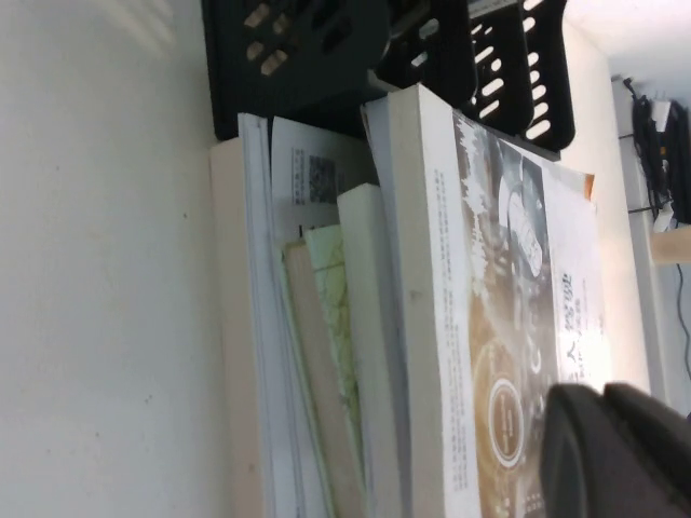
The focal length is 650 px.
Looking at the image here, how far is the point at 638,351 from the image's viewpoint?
39.47 inches

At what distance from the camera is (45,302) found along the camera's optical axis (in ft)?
0.84

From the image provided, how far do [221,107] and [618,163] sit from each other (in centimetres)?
89.8

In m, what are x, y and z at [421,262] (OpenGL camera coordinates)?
(0.034, 0.002, -0.275)

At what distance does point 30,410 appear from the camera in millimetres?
244

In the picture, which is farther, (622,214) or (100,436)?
(622,214)

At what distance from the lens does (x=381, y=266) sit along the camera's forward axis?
11.25 inches

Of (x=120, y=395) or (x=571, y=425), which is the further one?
(x=120, y=395)

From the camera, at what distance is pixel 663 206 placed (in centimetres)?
118.1

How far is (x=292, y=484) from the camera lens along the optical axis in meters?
0.29

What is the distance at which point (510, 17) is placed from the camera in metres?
0.45

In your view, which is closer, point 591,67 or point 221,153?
point 221,153

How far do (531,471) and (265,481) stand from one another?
0.14 meters

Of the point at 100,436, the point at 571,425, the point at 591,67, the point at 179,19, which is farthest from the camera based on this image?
the point at 591,67

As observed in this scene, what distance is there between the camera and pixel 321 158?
323 millimetres

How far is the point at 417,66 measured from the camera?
1.197 ft

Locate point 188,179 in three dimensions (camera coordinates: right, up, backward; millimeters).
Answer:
(-76, 44, -324)

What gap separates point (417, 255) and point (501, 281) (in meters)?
0.08

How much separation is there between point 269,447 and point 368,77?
16.7 centimetres

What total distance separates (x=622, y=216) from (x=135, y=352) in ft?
3.08

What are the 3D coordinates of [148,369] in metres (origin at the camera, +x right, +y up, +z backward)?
(-0.085, -0.045, -0.288)

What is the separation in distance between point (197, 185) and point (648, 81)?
109.1cm

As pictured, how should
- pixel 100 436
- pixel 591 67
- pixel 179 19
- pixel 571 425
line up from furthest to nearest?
pixel 591 67 → pixel 179 19 → pixel 100 436 → pixel 571 425
